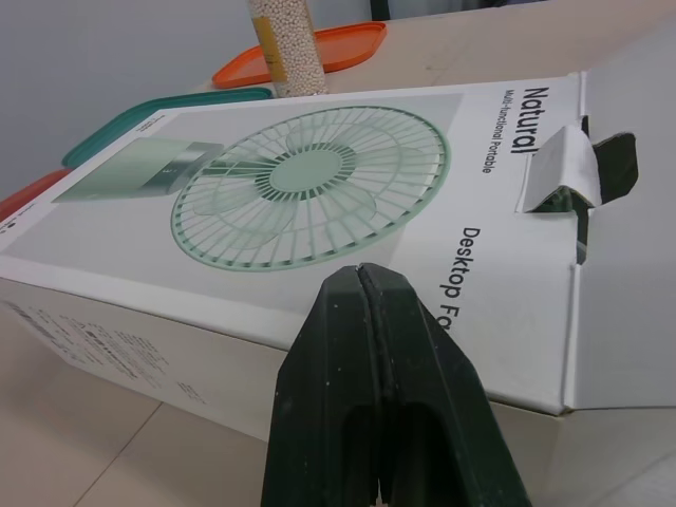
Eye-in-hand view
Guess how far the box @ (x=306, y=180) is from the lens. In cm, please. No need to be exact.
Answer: The depth is 17cm.
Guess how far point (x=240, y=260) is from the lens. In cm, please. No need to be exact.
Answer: The depth is 14cm.
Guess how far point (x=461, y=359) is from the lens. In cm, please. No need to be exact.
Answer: The depth is 7cm.
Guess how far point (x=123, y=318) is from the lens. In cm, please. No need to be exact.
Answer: The depth is 14cm.
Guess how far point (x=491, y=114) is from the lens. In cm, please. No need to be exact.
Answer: The depth is 17cm.
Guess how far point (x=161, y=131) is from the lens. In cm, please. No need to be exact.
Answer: The depth is 24cm.
